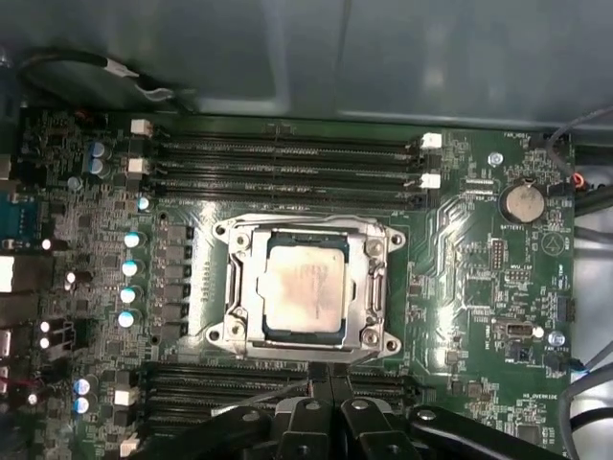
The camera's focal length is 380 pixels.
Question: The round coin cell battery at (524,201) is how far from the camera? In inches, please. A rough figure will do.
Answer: approximately 8 in

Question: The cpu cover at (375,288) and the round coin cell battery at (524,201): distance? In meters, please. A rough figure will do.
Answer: approximately 0.09 m

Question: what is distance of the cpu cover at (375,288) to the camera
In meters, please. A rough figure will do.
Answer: approximately 0.20 m

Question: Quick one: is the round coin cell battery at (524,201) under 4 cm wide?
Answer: yes

